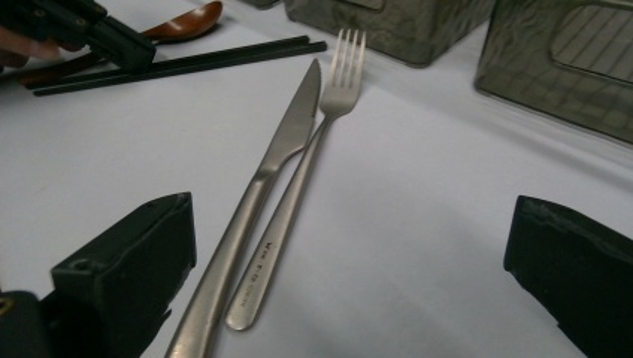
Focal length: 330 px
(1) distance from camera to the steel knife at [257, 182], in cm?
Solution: 17.3 centimetres
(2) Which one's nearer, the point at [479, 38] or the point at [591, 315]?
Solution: the point at [591, 315]
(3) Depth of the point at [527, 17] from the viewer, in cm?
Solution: 16.0 centimetres
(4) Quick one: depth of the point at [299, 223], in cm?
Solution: 15.7 centimetres
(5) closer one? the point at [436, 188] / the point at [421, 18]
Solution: the point at [436, 188]
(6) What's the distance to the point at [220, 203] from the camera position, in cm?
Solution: 17.1 centimetres
